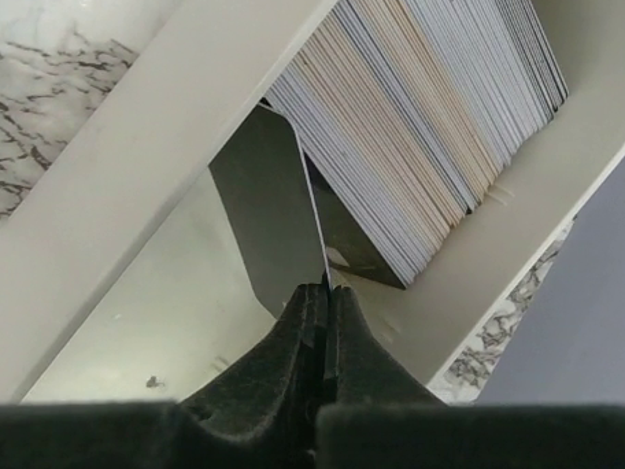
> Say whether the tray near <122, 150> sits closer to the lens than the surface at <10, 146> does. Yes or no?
yes
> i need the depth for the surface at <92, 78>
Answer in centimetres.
Depth: 17.1 cm.
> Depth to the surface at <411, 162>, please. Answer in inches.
That's 6.5 in.
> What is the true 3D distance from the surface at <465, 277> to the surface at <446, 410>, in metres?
Close to 0.148 m.
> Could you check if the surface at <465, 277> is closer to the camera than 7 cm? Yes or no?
no
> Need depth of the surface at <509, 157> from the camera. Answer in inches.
Approximately 7.1 in.
